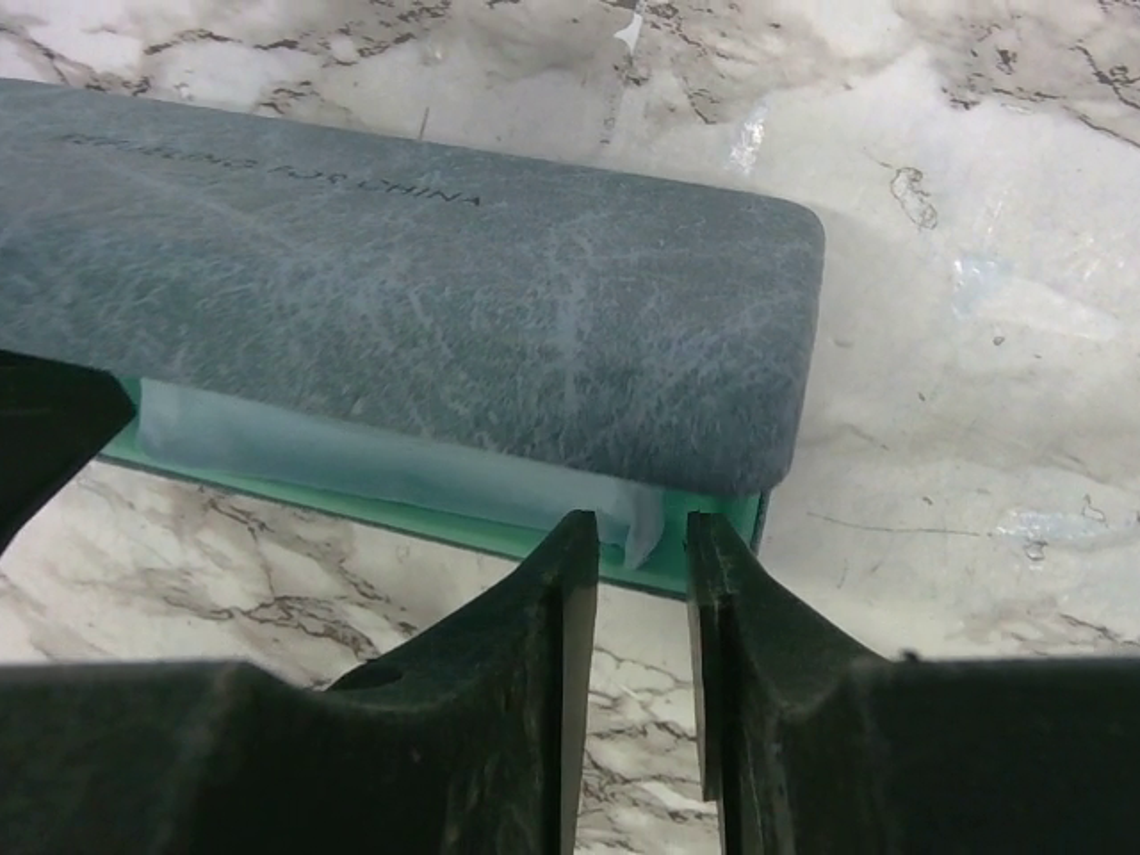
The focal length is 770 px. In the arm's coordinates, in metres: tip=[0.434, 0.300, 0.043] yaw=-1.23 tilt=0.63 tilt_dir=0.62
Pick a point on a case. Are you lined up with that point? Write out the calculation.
Case: pixel (364, 305)
Going straight down, the gripper lands at: (659, 500)
Error right in the picture ≈ -0.016 m
Error up in the picture ≈ 0.049 m
Picture right, in the arm's axes = (cos(yaw), sin(yaw)) = (cos(-1.23), sin(-1.23)) = (0.334, -0.942)
Picture up, in the arm's axes = (-sin(yaw), cos(yaw)) = (0.942, 0.334)
Move = error right × picture right + error up × picture up = -0.016 × (0.334, -0.942) + 0.049 × (0.942, 0.334) = (0.041, 0.031) m
Target = tip + move = (0.434, 0.300) + (0.041, 0.031) = (0.475, 0.331) m
Length of the move = √(0.041² + 0.031²) = 0.051 m
Lined up (within 0.02 m)? 0.051 ≥ 0.02, so no
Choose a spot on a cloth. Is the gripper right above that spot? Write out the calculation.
Cloth: pixel (273, 437)
Going straight down, the gripper lands at: (659, 500)
Error right in the picture ≈ -0.091 m
Error up in the picture ≈ 0.009 m
Picture right, in the arm's axes = (cos(yaw), sin(yaw)) = (cos(-1.23), sin(-1.23)) = (0.334, -0.942)
Picture up, in the arm's axes = (-sin(yaw), cos(yaw)) = (0.942, 0.334)
Move = error right × picture right + error up × picture up = -0.091 × (0.334, -0.942) + 0.009 × (0.942, 0.334) = (-0.022, 0.089) m
Target = tip + move = (0.434, 0.300) + (-0.022, 0.089) = (0.412, 0.389) m
Length of the move = √((-0.022)² + 0.089²) = 0.092 m
Lined up (within 0.02 m)? 0.092 ≥ 0.02, so no
